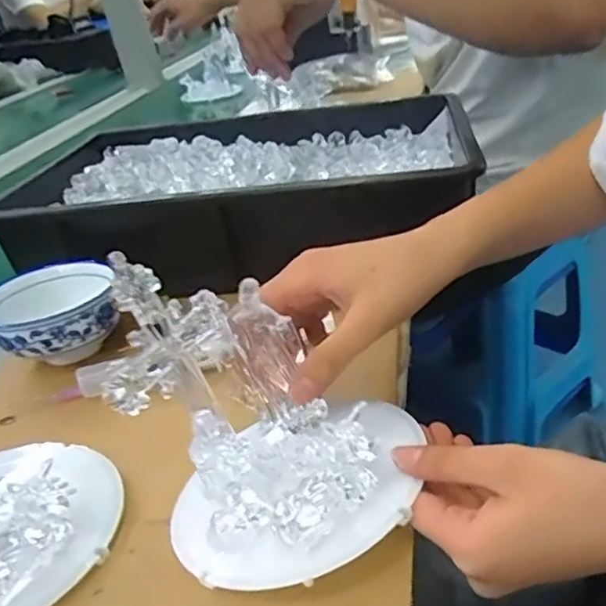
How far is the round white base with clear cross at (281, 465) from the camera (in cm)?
28.3
